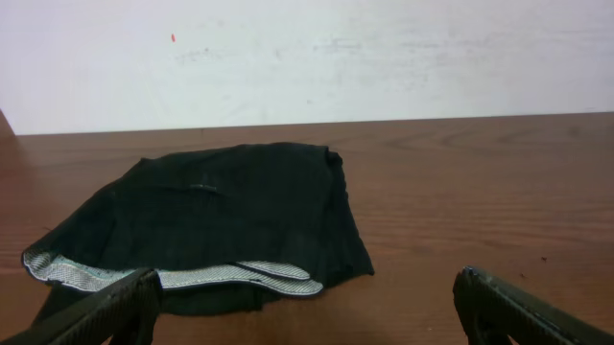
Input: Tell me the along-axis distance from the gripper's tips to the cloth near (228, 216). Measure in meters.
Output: 0.174 m
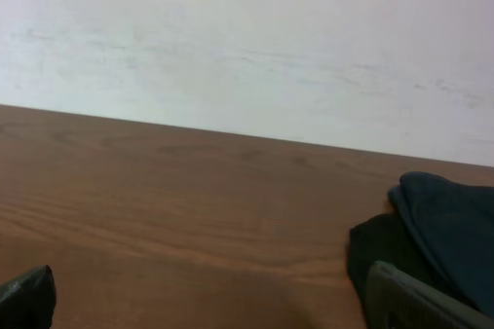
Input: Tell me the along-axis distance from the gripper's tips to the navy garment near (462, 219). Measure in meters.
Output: 0.230 m
